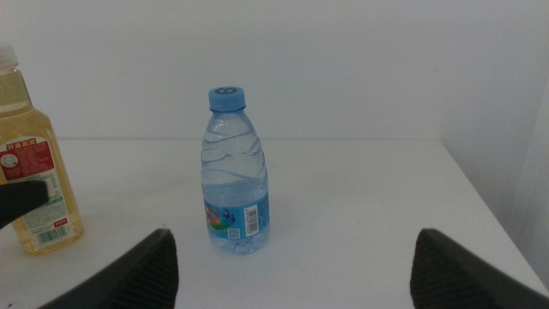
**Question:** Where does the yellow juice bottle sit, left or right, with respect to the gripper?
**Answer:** Left

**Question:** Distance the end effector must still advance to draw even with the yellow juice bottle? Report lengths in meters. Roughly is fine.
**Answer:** Around 0.24 m

